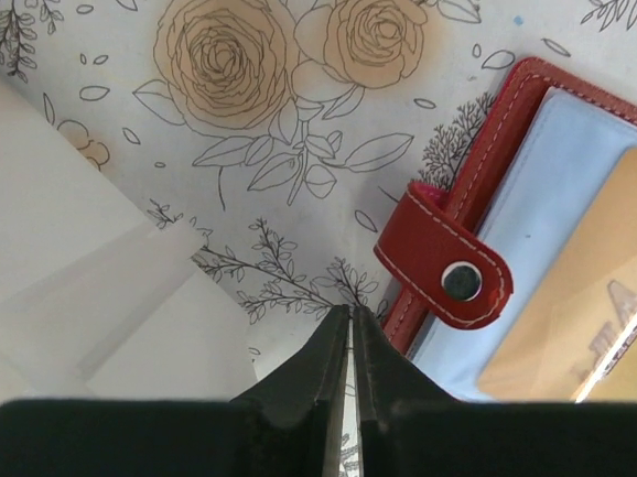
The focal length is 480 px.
1. Can you confirm the shiny metal snap lies to the right of the end effector?
yes
